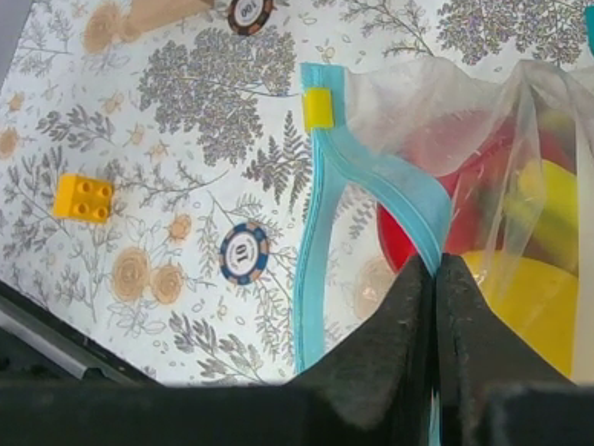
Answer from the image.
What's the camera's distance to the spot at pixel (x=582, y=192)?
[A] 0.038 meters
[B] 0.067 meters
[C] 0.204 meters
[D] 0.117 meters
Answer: C
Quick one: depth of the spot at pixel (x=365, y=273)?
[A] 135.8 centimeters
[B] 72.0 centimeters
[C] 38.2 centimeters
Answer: C
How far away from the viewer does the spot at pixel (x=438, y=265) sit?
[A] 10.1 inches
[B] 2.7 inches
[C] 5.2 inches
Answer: C
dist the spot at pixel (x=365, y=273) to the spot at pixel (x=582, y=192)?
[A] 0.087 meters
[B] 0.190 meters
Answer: B
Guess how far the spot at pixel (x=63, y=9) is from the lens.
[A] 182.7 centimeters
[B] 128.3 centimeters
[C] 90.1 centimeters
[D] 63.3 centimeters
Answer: D
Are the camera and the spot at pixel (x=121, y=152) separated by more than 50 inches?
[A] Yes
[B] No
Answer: B
